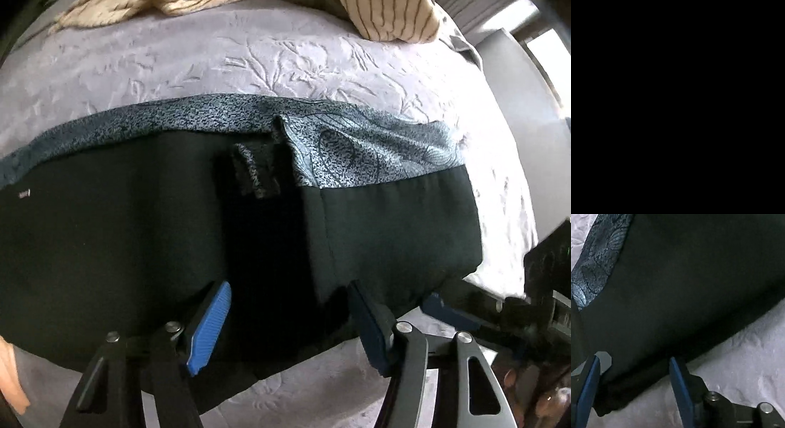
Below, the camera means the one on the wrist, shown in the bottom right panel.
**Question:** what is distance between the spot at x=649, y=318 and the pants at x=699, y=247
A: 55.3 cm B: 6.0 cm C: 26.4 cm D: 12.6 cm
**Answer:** B

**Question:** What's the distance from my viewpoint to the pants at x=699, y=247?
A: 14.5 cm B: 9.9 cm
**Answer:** B

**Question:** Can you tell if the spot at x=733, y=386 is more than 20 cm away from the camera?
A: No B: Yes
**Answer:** A

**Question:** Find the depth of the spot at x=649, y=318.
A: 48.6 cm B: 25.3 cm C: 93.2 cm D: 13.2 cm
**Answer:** D

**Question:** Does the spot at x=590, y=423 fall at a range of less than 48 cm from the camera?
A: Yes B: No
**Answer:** A

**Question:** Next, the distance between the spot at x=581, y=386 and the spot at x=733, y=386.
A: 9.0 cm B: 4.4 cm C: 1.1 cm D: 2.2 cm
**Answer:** A

